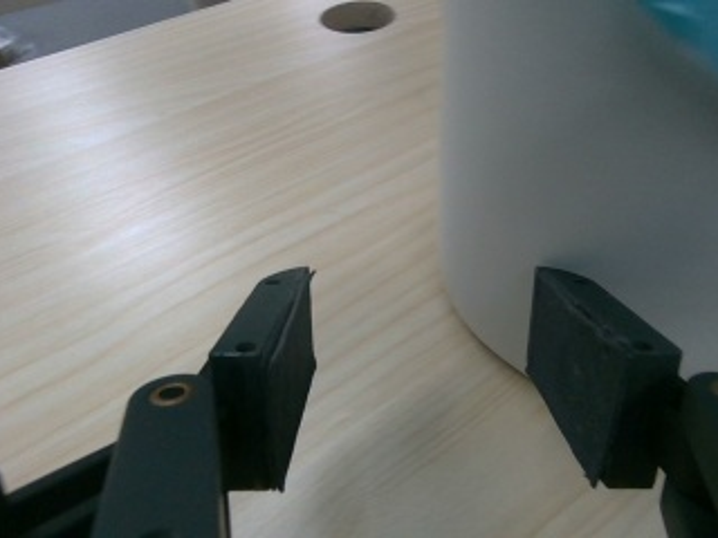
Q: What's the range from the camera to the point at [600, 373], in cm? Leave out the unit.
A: 7.4
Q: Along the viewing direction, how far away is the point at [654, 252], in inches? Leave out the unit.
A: 3.1
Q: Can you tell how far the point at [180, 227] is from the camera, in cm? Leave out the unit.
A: 20.0
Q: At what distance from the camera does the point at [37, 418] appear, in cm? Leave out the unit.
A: 15.1
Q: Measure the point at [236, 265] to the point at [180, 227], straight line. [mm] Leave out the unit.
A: 34
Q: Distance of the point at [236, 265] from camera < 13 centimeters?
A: No
